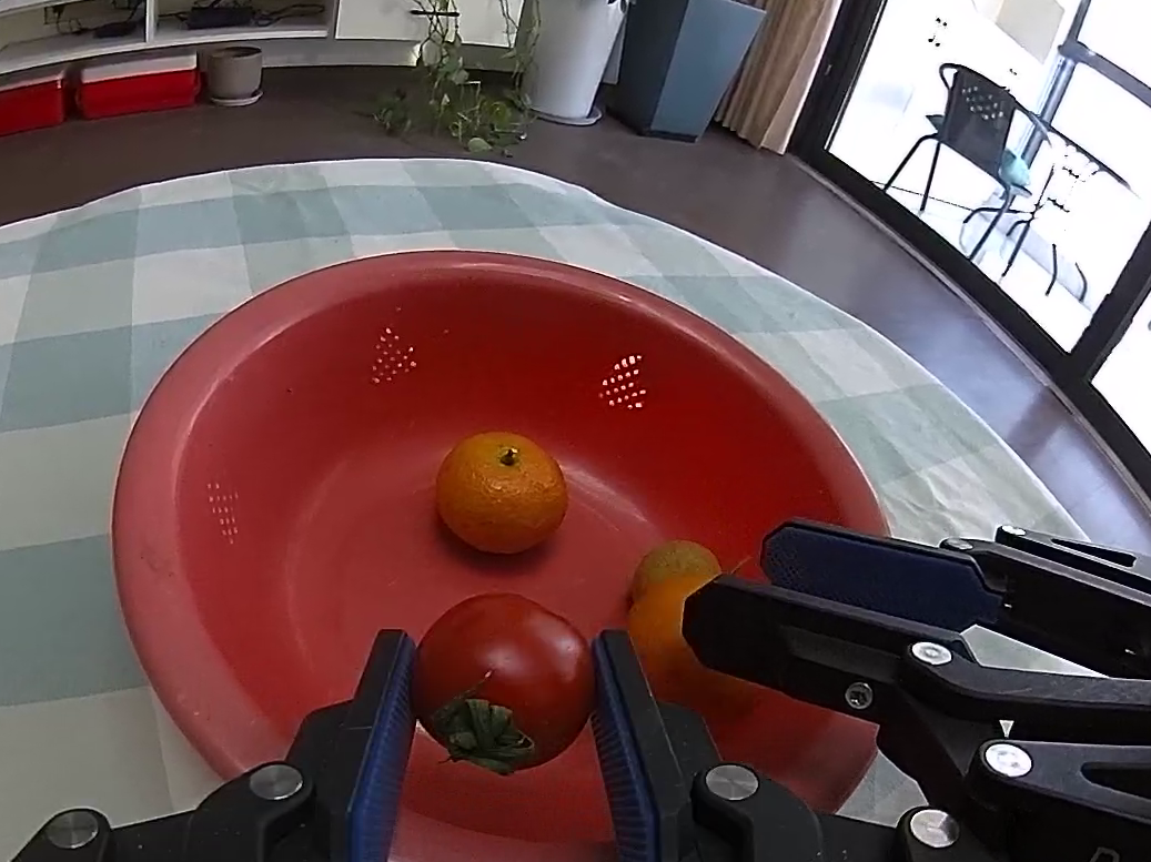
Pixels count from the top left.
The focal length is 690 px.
[request] Someone ordered these by distance from the lens, farthest first: the red tomato @ [504, 680], then the small greenish-brown fruit @ [674, 564]. Is that wrong or correct?
[reply] wrong
[request] If the red bowl @ [213, 567] were shoved to the right across the picture, would it head toward the middle or the edge?
[reply] the middle
[request] If the gripper traveled in a straight line from the camera to each object, which trip would be shorter, the small greenish-brown fruit @ [674, 564] or the red tomato @ [504, 680]?
[reply] the red tomato
